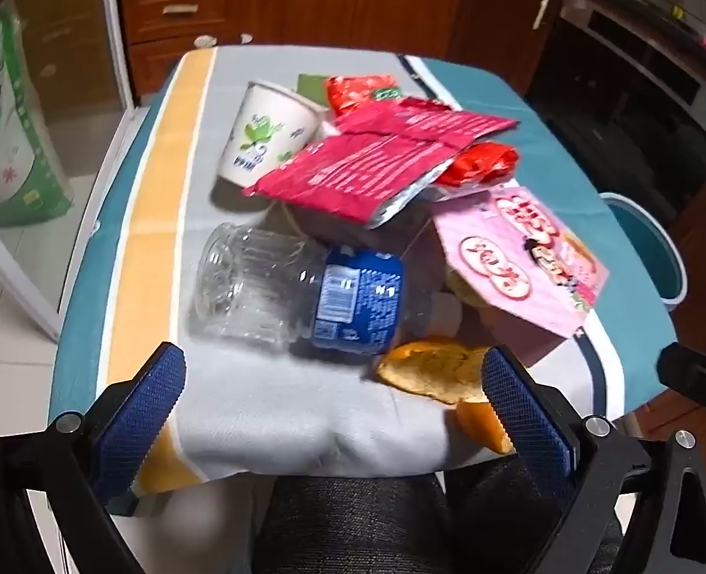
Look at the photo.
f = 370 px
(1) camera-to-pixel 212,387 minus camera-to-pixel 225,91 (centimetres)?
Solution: -19.3
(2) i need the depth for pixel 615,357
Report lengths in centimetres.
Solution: 27.1
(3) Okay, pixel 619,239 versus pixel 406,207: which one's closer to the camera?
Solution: pixel 406,207
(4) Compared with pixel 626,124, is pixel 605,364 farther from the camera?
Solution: No.
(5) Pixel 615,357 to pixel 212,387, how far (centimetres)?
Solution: 33.2
